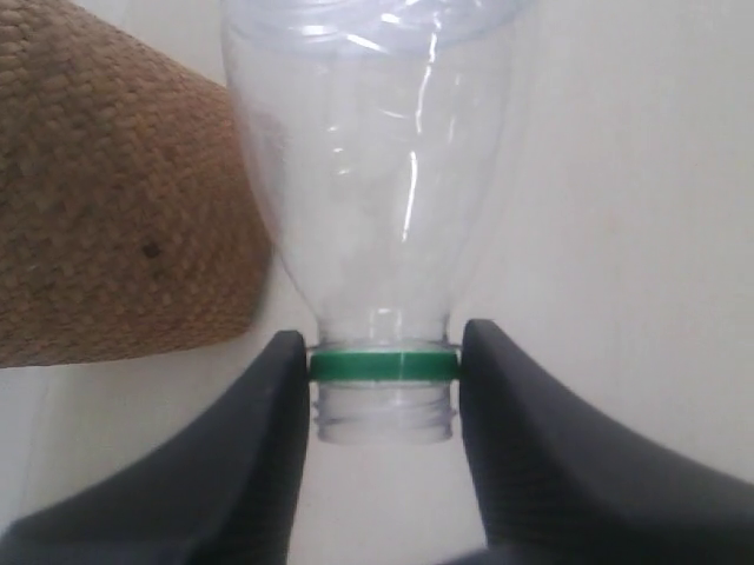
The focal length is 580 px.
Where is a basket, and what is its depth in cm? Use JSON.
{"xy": [112, 200], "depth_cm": 27.6}
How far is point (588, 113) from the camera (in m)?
0.317
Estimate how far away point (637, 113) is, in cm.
30.4
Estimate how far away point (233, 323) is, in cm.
37.9
